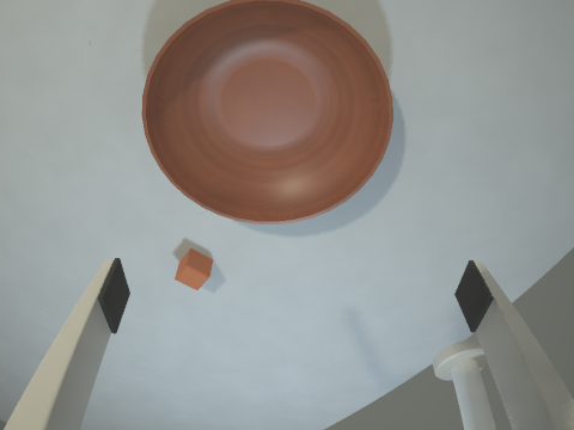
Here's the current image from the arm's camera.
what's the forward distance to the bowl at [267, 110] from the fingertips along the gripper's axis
approximately 8.0 in

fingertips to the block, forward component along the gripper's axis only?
approximately 7.5 in

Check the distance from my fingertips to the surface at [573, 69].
approximately 12.8 in

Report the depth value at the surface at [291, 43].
approximately 10.1 in

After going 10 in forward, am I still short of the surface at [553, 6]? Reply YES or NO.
NO

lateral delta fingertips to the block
left 3.1 in

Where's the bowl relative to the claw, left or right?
left

